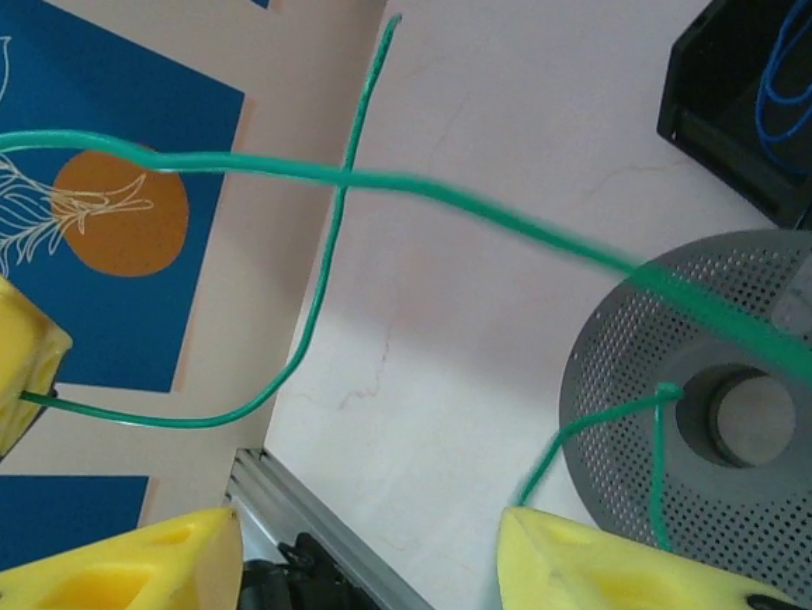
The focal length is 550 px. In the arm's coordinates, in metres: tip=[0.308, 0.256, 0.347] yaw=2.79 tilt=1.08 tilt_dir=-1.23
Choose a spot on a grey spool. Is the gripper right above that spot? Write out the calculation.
Grey spool: at (590, 381)
Where the gripper would land: (803, 509)
Gap right in the image ≈ -0.097 m
Gap up in the image ≈ 0.076 m
Image right, in the arm's axes = (cos(yaw), sin(yaw)) = (cos(2.79), sin(2.79)) = (-0.939, 0.344)
Image up, in the arm's axes = (-sin(yaw), cos(yaw)) = (-0.344, -0.939)
Move = gap right × image right + gap up × image up = -0.097 × (-0.939, 0.344) + 0.076 × (-0.344, -0.939) = (0.065, -0.105) m
Target = tip + move = (0.308, 0.256) + (0.065, -0.105) = (0.373, 0.151) m
Length of the move = √(0.065² + (-0.105)²) = 0.123 m
Lined up (within 0.02 m)? 0.123 ≥ 0.02, so no
